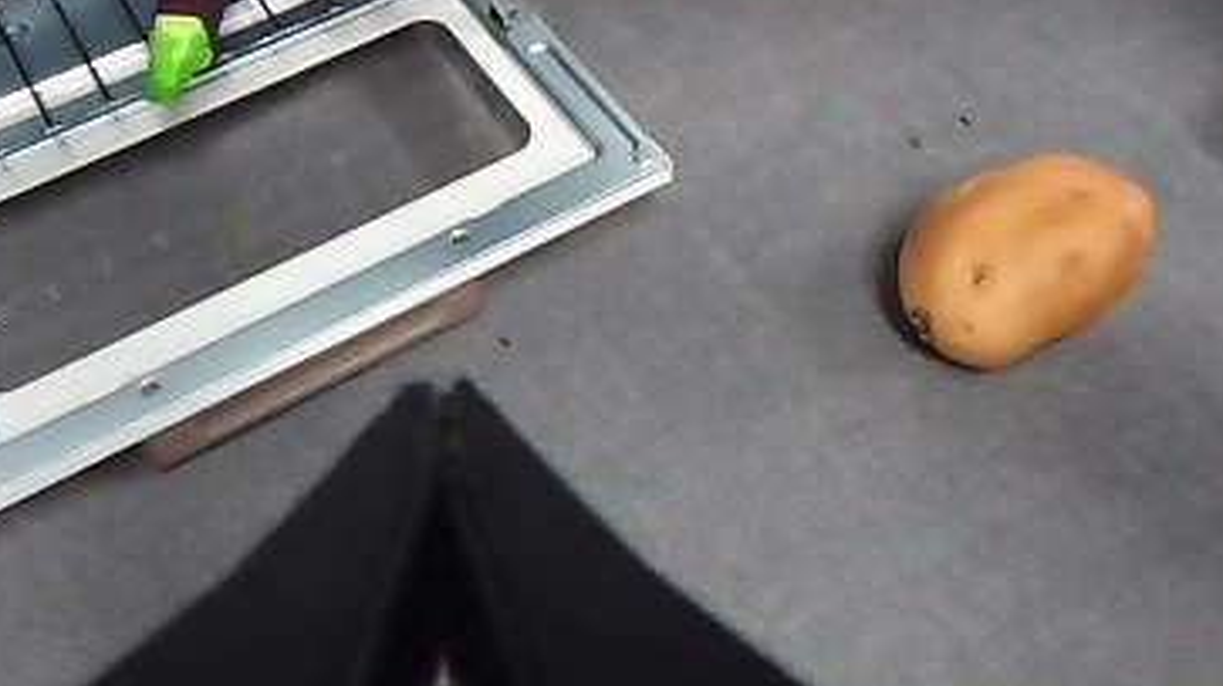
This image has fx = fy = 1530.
<question>How far should the jaws open to grab the potato? Tell me briefly.</question>
<answer>Something like 61 mm.</answer>
<question>From the image, estimate how long the potato really is. Tell me briefly.</question>
<answer>Roughly 91 mm.</answer>
